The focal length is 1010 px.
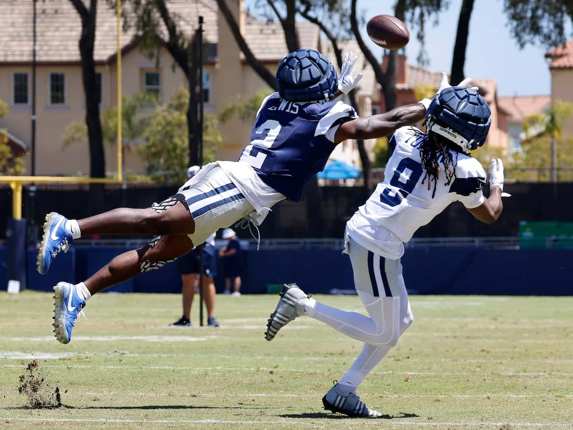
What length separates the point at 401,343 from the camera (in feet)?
39.2

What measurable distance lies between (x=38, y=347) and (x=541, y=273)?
14739mm

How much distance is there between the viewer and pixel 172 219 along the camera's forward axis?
6.52m

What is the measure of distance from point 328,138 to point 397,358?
430cm

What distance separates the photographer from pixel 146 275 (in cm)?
2342

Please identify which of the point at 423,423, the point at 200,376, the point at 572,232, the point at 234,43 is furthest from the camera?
the point at 234,43

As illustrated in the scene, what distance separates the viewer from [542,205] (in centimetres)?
2528

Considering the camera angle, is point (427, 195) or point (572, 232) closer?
point (427, 195)

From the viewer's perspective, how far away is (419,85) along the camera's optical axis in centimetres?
6213

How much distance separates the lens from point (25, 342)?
11226 mm

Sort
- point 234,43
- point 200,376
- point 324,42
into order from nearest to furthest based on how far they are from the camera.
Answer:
1. point 200,376
2. point 234,43
3. point 324,42

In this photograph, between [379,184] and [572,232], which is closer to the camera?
[379,184]

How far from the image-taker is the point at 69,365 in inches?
355

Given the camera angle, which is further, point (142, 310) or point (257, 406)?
point (142, 310)

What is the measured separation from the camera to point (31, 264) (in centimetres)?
2306

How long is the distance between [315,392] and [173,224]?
1875 millimetres

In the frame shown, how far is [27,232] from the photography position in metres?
23.3

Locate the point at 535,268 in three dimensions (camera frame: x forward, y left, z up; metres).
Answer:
(22.85, -5.62, -1.20)

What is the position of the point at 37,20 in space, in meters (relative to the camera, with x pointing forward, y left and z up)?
(23.15, 5.70, 4.43)

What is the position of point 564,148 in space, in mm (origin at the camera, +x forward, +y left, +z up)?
(58222, -15996, 3847)

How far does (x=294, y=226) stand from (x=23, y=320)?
12.0 m

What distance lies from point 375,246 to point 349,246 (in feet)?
0.71

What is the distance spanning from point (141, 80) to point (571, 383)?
41.9m
